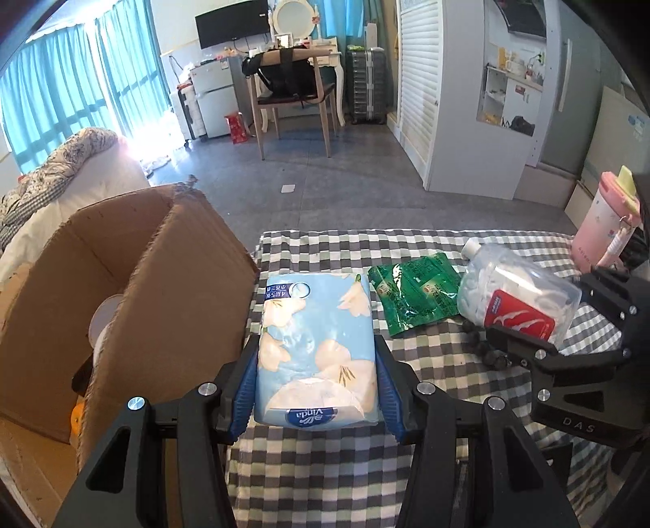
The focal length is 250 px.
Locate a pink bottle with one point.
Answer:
[605, 228]

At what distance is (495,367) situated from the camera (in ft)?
0.52

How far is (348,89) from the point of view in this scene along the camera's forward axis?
5.577 feet

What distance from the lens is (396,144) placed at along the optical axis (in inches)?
62.45

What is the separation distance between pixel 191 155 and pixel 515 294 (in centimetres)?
244.9

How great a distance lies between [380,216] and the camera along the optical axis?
1.08 meters

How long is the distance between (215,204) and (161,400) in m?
1.36

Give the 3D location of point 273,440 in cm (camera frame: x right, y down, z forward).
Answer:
(-2.9, 11.3, 14.6)

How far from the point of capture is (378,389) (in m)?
0.10

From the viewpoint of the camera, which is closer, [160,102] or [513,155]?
[513,155]

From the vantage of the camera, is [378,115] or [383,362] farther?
[378,115]

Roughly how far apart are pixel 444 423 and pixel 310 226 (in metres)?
1.05

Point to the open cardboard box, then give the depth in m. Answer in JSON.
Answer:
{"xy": [163, 284], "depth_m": 0.127}

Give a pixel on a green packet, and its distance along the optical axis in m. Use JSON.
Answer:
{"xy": [414, 297], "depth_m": 0.197}

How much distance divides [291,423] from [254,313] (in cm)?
13.1

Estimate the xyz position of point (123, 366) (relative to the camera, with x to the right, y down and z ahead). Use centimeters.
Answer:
(-9.5, 4.4, 9.1)

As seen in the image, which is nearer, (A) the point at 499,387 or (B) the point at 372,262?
(A) the point at 499,387

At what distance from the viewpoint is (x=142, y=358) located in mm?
104

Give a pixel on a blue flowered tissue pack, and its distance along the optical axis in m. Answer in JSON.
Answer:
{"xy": [317, 345], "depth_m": 0.102}

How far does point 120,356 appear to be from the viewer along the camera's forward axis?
0.09 m

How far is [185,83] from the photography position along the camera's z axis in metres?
1.58
